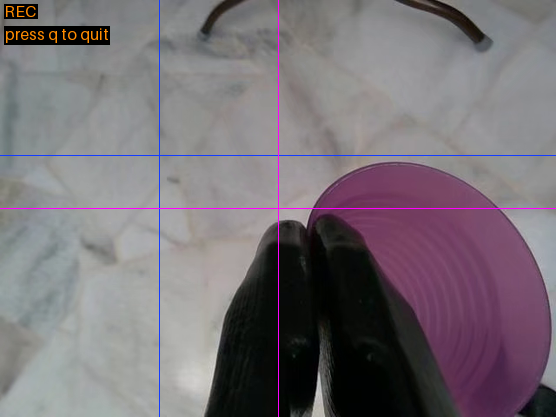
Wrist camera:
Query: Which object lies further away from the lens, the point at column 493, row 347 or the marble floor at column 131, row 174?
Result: the marble floor at column 131, row 174
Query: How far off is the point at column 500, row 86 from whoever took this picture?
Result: 27.2 inches
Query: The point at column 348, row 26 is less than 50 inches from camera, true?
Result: yep
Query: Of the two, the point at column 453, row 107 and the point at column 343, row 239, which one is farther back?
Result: the point at column 453, row 107
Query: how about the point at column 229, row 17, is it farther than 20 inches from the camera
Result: yep
